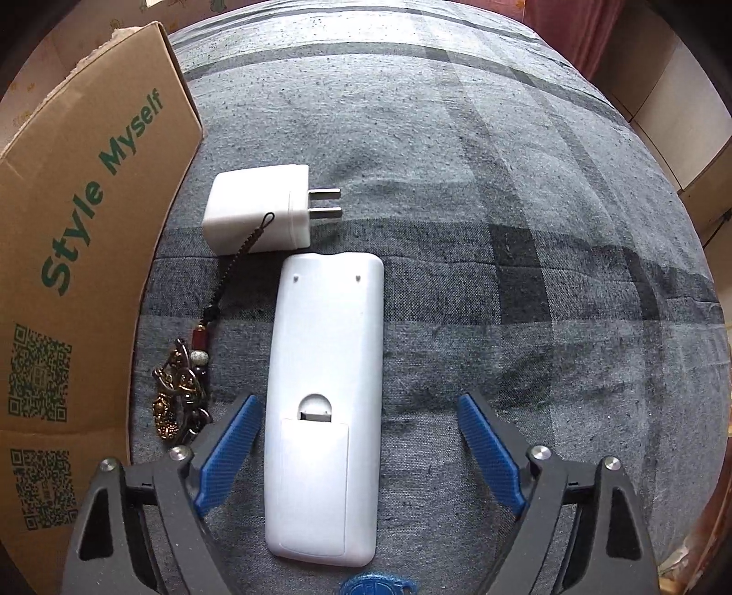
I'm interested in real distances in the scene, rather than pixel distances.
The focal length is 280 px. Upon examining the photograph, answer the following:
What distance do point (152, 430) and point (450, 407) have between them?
139 millimetres

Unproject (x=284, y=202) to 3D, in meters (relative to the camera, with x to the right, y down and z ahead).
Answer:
(-0.033, -0.050, 0.112)

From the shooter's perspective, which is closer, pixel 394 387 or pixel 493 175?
pixel 394 387

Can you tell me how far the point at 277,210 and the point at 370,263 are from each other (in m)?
0.046

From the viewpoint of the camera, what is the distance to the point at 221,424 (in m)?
0.084

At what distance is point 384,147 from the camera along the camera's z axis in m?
0.149

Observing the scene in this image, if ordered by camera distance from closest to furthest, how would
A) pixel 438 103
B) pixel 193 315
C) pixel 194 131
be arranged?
pixel 193 315 < pixel 194 131 < pixel 438 103

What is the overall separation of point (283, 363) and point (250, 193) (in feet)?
0.253

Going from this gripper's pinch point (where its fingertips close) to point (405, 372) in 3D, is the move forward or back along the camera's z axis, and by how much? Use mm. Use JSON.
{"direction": "back", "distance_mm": 19}

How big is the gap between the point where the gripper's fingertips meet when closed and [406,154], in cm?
13.8

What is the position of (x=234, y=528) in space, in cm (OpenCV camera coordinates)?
(-5.6, 9.3, 8.9)

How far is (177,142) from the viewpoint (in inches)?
4.94

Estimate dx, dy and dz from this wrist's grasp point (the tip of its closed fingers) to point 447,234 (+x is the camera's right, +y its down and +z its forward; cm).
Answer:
(4.1, -7.7, 0.1)

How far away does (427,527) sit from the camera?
0.090 m

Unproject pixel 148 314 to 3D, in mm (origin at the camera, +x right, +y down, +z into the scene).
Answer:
(-111, -2, 117)

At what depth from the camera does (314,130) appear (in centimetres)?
15.7

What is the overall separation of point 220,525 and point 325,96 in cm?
28.1

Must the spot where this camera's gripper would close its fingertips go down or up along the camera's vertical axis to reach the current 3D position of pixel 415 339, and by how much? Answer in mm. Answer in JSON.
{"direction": "up", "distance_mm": 27}

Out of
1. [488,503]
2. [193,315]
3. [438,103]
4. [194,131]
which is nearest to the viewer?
[488,503]

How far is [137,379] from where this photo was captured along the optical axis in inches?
4.24

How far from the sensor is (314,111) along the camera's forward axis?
163mm

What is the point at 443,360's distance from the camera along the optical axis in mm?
111

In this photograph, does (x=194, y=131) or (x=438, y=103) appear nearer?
(x=194, y=131)

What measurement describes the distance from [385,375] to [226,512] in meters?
0.095

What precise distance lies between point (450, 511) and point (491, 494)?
0.75 inches

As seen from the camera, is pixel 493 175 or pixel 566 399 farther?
pixel 493 175

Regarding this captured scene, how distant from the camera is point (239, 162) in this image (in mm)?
148
